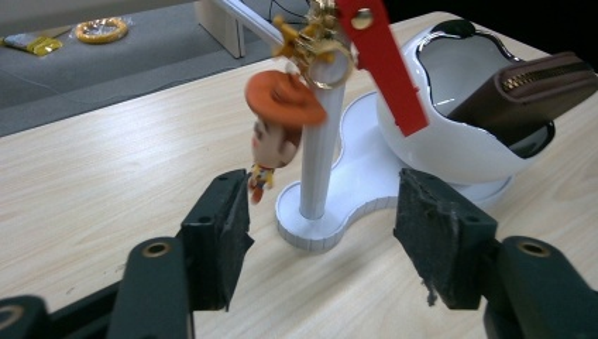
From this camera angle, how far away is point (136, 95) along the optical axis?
1.33m

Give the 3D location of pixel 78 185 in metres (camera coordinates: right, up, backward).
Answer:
(-0.190, -0.014, -0.261)

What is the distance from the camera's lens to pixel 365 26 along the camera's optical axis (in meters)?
0.12

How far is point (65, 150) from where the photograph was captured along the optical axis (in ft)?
0.95

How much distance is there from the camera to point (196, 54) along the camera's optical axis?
5.189 ft

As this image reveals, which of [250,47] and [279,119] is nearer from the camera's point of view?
[279,119]

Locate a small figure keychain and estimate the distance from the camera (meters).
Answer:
(282, 123), 0.145 meters

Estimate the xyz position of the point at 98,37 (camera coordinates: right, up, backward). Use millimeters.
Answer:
(-1041, 684, -1570)

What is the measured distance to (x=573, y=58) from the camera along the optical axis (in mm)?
184

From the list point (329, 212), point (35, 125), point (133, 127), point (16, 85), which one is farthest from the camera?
point (16, 85)

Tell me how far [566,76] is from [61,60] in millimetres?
1919

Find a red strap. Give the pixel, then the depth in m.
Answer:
(381,60), 0.136 m

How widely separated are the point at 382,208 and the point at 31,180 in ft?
0.99

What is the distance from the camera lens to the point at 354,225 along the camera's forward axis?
247mm

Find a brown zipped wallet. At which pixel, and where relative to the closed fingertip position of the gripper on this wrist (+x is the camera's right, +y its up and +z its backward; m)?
(526,88), offset (0.119, 0.053, -0.058)

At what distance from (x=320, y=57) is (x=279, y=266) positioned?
0.15 metres

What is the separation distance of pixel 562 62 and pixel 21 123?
159.3 cm

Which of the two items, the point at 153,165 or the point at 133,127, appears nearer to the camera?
the point at 153,165

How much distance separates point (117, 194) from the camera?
25.7cm

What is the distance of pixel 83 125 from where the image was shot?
31.4 cm
